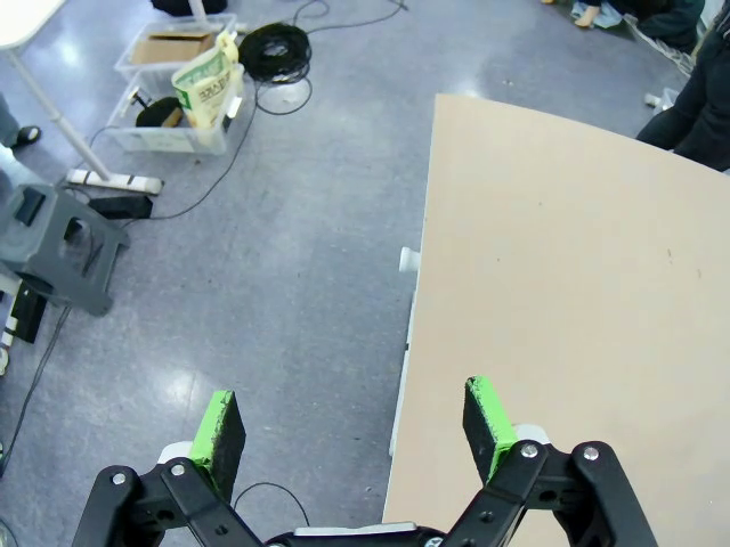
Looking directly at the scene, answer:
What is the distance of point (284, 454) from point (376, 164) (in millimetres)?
1068

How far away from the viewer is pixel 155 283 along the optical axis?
1385mm

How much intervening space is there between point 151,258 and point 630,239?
1498mm

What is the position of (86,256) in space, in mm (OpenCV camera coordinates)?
(-1127, -90, 1412)

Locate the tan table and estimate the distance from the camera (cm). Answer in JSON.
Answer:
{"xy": [570, 284], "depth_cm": 40.7}

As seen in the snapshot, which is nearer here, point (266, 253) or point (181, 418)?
point (181, 418)

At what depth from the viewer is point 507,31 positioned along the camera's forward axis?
1.791 m

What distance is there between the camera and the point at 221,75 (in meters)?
1.343

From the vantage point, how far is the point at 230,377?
4.178 feet

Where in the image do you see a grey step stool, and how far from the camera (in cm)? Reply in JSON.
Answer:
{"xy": [56, 245], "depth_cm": 106.7}

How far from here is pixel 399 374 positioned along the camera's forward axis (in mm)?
1264

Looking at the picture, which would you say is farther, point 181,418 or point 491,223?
point 181,418

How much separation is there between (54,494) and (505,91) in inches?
100.68

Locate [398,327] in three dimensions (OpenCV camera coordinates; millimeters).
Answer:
(109, 155, 1313)

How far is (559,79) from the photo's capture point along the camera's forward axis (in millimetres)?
1682

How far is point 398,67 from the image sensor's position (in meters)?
1.690

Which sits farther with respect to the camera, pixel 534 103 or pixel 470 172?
pixel 534 103

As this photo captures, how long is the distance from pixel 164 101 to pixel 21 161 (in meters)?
1.013

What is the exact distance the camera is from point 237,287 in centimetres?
137.3
